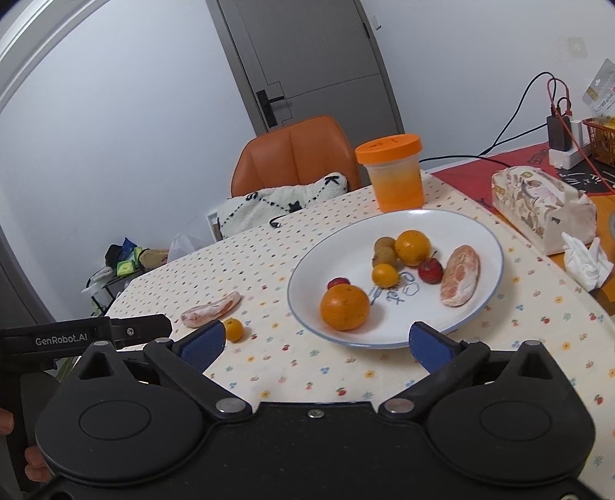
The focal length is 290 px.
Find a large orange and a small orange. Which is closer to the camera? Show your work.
Large orange: at (345, 308), depth ≈ 23.2 cm
Small orange: at (233, 329), depth ≈ 28.5 cm
Compare the depths: 23.2 < 28.5
Closer to the camera: large orange
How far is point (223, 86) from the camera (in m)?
1.427
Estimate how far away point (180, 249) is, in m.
1.578
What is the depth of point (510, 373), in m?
0.061
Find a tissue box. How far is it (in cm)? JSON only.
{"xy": [542, 205], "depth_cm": 21.8}
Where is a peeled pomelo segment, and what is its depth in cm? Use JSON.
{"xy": [460, 274], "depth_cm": 22.1}
